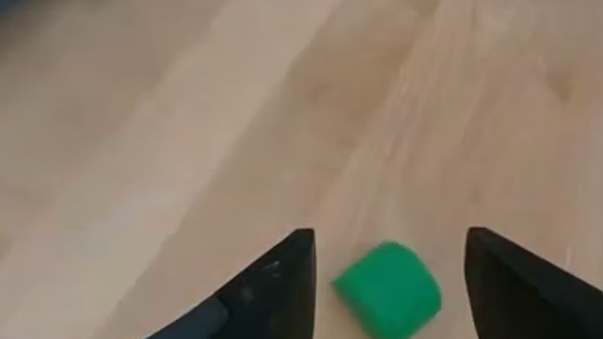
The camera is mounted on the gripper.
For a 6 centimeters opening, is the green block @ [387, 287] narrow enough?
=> Yes.
